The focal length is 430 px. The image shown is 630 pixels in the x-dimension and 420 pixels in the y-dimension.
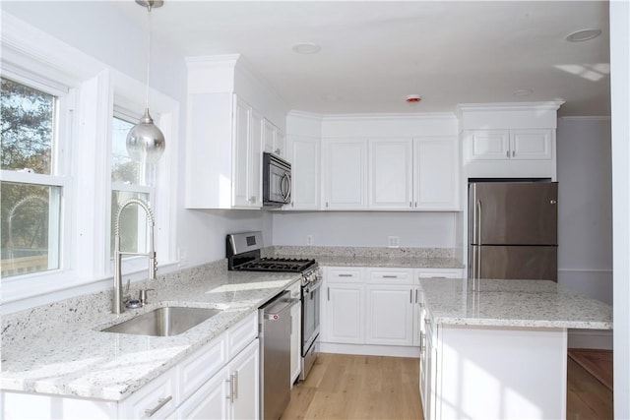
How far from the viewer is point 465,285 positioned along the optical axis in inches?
108

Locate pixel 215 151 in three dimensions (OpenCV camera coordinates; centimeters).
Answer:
(-66, -38, 284)

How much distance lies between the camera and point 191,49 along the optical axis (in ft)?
8.75

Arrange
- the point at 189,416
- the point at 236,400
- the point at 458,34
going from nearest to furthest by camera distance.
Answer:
the point at 189,416, the point at 236,400, the point at 458,34

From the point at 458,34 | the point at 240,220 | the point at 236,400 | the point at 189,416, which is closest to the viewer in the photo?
the point at 189,416

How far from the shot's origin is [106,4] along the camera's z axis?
80.9 inches

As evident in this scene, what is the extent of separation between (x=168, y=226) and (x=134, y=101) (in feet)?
2.52

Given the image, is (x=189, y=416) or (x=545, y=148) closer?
(x=189, y=416)

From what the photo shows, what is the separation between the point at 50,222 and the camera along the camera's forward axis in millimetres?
1895

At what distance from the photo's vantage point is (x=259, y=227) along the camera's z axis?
4410 millimetres

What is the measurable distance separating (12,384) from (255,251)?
281 cm

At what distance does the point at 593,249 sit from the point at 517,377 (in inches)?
119

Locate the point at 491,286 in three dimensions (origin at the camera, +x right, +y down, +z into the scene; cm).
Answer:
(112, 49, 274)

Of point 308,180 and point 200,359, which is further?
point 308,180

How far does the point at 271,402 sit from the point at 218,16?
2159 millimetres

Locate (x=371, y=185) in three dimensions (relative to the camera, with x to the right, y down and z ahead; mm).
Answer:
(573, -249, 4391)

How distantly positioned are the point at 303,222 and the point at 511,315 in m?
3.07

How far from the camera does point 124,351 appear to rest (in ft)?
4.86

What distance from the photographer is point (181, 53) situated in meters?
2.73

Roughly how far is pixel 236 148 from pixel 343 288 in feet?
6.22

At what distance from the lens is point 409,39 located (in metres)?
2.49

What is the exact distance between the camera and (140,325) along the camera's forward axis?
81.8 inches

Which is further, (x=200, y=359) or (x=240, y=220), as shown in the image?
(x=240, y=220)
